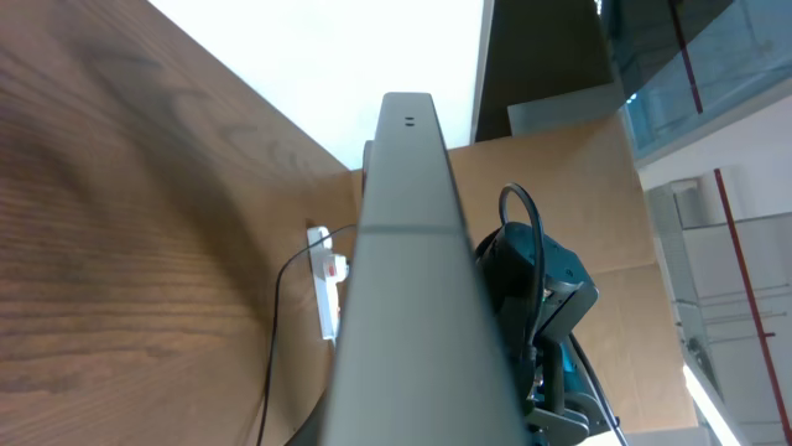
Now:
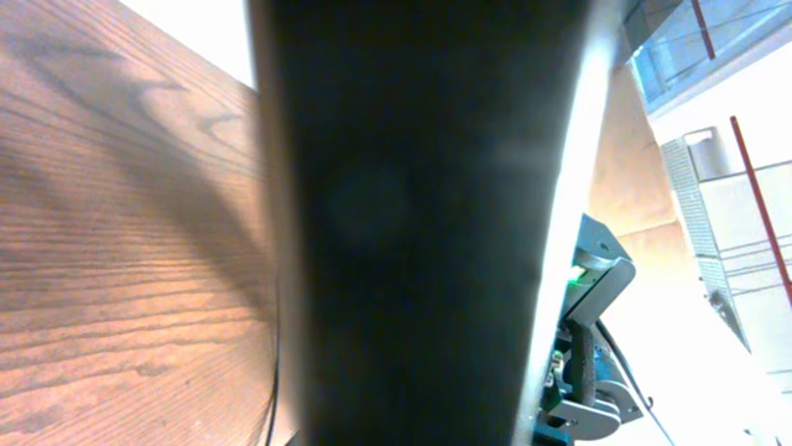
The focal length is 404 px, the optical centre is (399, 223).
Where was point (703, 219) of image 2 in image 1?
[685, 266]
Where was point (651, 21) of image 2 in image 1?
[645, 73]
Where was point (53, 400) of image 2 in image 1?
[77, 367]
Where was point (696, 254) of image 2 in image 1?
[676, 299]
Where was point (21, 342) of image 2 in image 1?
[56, 311]
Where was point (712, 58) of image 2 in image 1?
[700, 113]
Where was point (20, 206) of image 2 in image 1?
[67, 190]
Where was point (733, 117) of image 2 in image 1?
[717, 169]
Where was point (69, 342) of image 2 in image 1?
[94, 317]
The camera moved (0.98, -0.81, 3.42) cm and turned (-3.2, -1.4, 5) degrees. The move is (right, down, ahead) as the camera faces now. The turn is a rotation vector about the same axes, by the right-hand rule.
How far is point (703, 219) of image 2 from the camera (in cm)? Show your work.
In image 1: (685, 266)
Lens distortion: small
Corrected for the turn = (685, 266) rotated by (3.2, 1.4, -5) degrees = (701, 218)
Parallax in x = 701 - 703 = -2 px, too small to triangulate
Depth ≈ 299.0 cm
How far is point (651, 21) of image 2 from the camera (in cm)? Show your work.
In image 1: (645, 73)
Lens distortion: small
Corrected for the turn = (645, 73) rotated by (3.2, 1.4, -5) degrees = (649, 22)
Parallax in x = 649 - 651 = -2 px, too small to triangulate
Depth ≈ 296.0 cm
